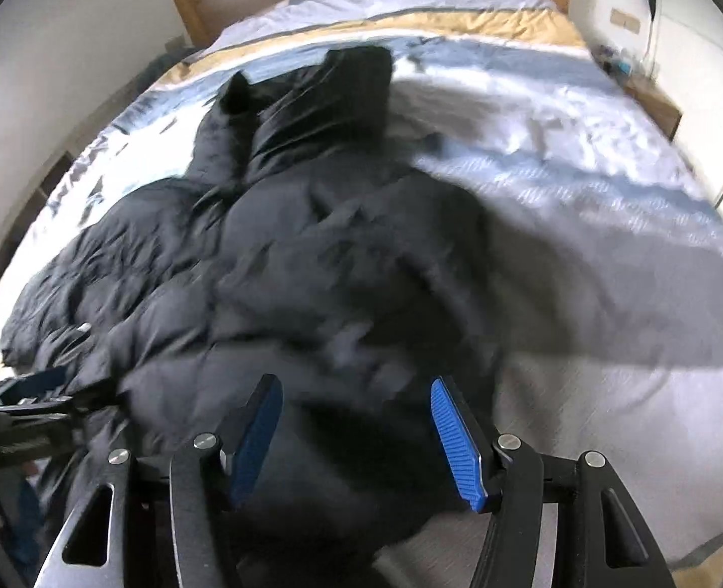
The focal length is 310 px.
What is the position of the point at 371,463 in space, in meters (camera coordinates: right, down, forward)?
(0.004, 0.068, 0.111)

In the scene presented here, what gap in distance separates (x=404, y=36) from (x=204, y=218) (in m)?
0.808

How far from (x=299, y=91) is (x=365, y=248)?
24.4 centimetres

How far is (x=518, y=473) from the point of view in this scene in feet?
0.193

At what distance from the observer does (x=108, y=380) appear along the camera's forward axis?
0.482ft

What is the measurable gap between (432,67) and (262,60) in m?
0.574

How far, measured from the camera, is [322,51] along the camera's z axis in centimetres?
65.3

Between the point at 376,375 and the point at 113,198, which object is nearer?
the point at 376,375

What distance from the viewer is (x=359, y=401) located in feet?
0.399

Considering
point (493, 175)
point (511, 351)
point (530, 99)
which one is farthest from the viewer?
point (530, 99)

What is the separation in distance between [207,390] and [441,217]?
16.0 centimetres

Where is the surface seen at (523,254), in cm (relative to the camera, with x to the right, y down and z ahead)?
(13.3, -3.3, 23.0)

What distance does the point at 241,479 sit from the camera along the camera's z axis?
6.5cm

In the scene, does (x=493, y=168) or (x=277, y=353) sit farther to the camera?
(x=493, y=168)

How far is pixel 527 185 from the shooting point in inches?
10.65

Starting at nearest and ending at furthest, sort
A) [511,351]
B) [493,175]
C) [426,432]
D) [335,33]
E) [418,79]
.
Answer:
[426,432] → [511,351] → [493,175] → [418,79] → [335,33]

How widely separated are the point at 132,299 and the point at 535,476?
35.0cm

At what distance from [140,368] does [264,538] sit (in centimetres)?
13.2

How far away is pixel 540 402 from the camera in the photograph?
0.562ft

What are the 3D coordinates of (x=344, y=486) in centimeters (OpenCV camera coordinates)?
(-0.6, 7.7, 10.7)

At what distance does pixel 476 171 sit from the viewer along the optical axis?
29.1cm

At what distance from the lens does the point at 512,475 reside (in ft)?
0.193
